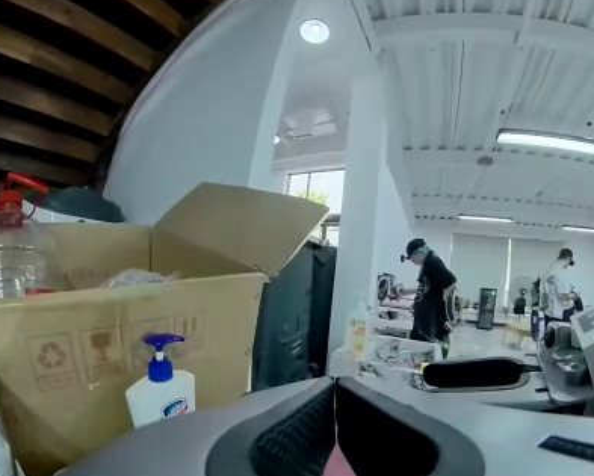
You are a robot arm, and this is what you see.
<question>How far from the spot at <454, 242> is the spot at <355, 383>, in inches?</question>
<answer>202.8 in</answer>
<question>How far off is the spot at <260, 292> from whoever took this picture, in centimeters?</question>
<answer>43.0 cm</answer>
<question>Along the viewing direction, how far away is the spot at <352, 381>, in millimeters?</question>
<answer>90 mm</answer>
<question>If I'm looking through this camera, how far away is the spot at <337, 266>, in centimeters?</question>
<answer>141.6 cm</answer>
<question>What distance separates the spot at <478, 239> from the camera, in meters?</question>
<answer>3.833 m</answer>
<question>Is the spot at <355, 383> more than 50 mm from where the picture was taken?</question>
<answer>yes</answer>
